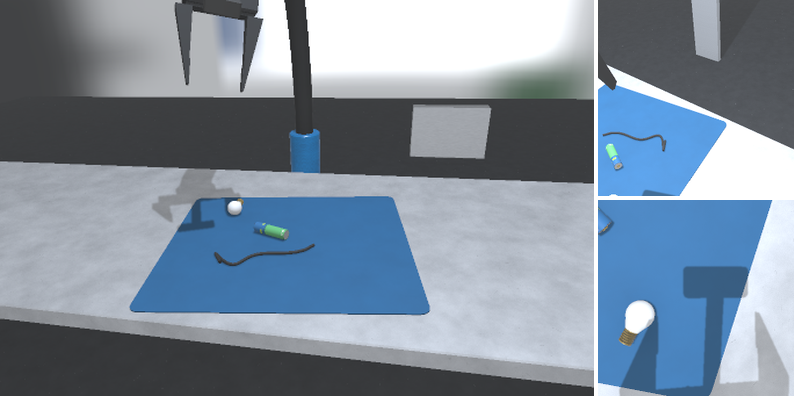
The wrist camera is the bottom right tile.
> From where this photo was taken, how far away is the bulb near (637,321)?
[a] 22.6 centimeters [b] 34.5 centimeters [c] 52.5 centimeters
[b]
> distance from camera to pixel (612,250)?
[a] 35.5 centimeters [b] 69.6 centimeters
[a]
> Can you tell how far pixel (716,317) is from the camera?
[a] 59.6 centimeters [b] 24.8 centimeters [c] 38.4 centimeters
[c]
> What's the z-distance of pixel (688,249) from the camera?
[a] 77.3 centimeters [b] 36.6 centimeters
[b]
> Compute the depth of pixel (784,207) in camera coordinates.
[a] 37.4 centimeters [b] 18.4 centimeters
[a]
